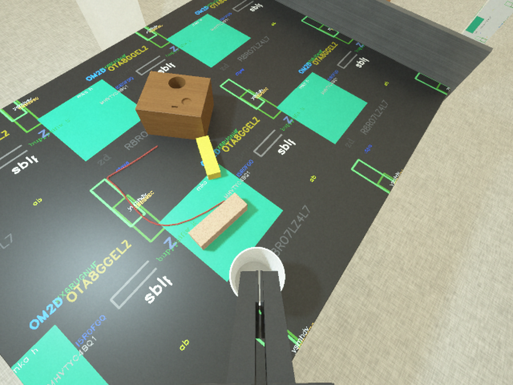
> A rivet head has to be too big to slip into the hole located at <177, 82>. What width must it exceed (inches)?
1.4 inches.
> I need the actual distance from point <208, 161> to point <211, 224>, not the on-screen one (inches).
5.6 inches.
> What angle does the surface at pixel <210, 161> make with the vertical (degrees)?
90 degrees.
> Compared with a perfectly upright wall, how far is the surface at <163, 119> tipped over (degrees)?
0 degrees.
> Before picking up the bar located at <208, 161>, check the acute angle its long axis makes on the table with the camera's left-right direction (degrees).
70 degrees.
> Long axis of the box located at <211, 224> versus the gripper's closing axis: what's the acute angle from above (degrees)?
45 degrees.
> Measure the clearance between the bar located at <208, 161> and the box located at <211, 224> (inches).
2.4 inches.
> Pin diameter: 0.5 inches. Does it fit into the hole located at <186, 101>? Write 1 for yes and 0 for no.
1
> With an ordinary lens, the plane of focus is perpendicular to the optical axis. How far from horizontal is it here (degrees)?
26 degrees.
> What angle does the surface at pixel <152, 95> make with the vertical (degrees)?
90 degrees.
